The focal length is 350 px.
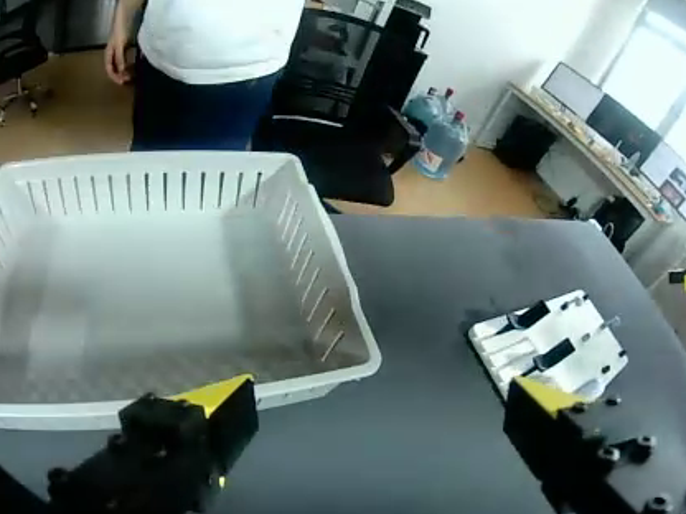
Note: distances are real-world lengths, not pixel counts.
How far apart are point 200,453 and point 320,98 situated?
1.92 m

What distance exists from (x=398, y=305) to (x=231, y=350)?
17.8 centimetres

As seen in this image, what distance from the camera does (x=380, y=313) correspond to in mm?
349

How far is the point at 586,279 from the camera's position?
21.22 inches

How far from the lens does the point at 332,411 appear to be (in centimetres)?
26.4

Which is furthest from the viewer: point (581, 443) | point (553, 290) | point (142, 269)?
point (553, 290)

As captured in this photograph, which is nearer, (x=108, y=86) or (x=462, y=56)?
(x=108, y=86)

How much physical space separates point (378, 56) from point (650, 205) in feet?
6.59

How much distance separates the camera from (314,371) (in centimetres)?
28.3

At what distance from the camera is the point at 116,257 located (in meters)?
0.29

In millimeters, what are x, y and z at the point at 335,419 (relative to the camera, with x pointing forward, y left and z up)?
(259, 8, -131)

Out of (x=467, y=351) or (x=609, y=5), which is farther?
(x=609, y=5)

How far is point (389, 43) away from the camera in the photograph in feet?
5.62

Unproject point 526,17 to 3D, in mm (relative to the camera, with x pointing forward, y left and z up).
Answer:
(2009, -1422, 1956)

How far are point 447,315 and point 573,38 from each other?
3.38 meters

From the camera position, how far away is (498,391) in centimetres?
31.9

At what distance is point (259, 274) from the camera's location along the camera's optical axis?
1.106 ft

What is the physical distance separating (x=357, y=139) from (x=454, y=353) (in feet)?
3.34

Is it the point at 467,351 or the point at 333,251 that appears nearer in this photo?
the point at 333,251

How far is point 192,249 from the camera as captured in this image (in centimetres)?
32.8

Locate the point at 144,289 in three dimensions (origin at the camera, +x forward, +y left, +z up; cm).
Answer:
(28.2, 18.4, -2.9)

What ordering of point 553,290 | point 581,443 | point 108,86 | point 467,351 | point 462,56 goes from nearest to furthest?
point 581,443 → point 467,351 → point 553,290 → point 108,86 → point 462,56

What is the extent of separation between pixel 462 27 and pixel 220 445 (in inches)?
108.86
